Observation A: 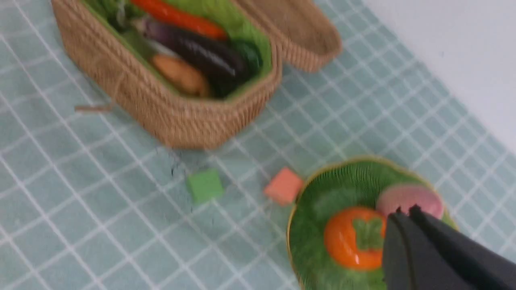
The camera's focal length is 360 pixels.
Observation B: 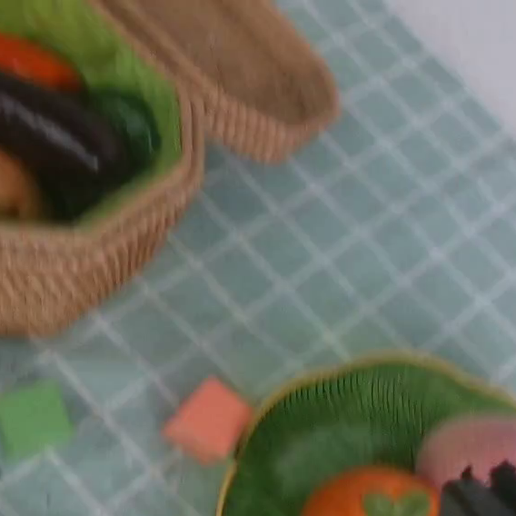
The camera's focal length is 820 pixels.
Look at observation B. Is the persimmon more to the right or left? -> right
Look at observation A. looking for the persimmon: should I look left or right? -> right
